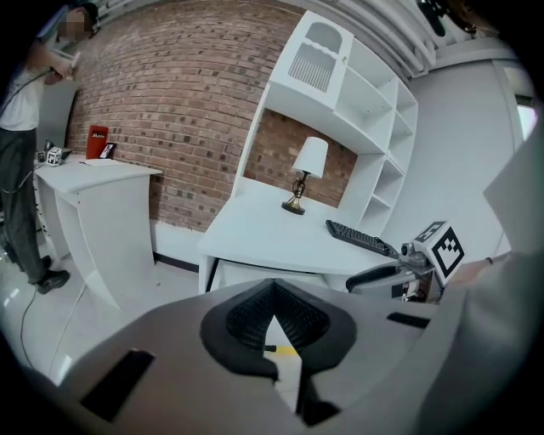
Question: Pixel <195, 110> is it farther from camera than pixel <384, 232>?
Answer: no

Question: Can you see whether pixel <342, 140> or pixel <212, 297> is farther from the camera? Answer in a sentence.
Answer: From the camera's viewpoint, the farther of pixel <342, 140> and pixel <212, 297> is pixel <342, 140>.

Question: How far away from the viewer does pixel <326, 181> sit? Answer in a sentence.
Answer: The estimated depth of pixel <326, 181> from the camera is 88.5 centimeters.

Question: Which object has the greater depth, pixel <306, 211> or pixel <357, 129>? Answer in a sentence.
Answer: Between pixel <306, 211> and pixel <357, 129>, the one lying at greater depth is pixel <306, 211>.

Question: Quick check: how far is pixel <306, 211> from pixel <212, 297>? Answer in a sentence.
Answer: Pixel <212, 297> lies at a distance from pixel <306, 211> of about 75.5 centimeters.

